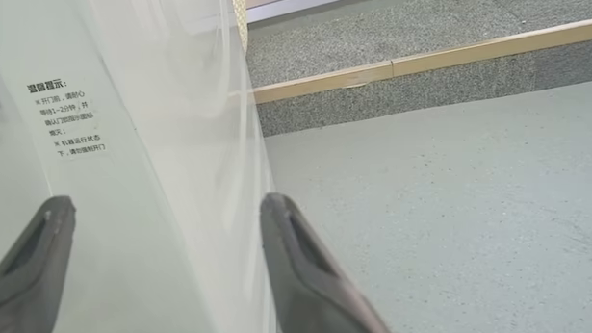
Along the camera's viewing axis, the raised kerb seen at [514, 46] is 96.1 centimetres out.
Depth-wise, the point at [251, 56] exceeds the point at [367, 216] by 28.6 centimetres.
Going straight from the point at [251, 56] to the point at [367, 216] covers 48.4 centimetres.
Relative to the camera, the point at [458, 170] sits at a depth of 86.7 centimetres.
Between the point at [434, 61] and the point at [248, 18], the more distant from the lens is the point at [248, 18].
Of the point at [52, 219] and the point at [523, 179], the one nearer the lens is the point at [52, 219].
